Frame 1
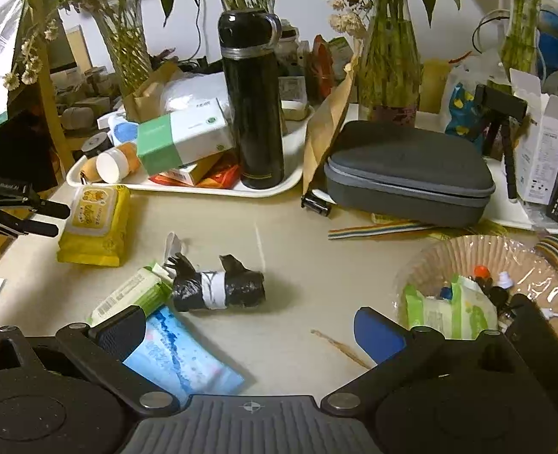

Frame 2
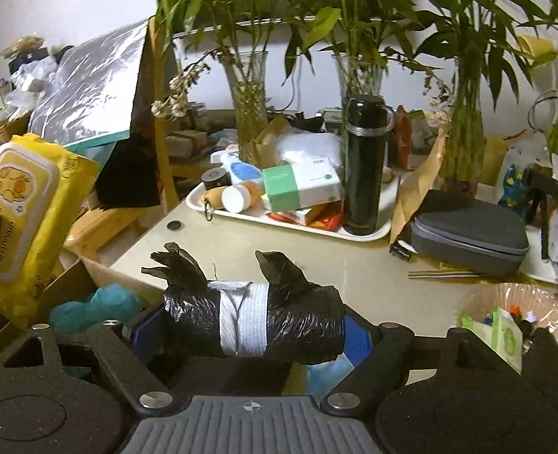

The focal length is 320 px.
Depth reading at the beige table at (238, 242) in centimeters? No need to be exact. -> 57
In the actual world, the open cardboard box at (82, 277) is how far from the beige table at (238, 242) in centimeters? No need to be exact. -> 31
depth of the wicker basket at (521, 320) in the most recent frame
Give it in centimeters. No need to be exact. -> 35
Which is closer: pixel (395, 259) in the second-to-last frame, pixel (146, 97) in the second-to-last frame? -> pixel (395, 259) in the second-to-last frame
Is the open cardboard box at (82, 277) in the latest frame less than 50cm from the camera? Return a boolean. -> true
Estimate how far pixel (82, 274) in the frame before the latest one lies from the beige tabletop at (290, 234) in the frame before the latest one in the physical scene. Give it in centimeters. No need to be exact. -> 27
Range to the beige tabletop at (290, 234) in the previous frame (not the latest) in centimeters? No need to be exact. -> 38
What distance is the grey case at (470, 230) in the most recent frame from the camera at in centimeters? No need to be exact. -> 43
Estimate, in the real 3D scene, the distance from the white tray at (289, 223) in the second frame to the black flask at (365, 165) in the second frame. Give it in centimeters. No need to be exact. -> 17
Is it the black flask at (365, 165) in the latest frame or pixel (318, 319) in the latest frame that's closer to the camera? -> pixel (318, 319) in the latest frame
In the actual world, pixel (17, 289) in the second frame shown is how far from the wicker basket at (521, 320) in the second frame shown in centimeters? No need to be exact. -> 58
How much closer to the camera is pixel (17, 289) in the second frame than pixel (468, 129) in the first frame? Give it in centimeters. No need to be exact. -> 27
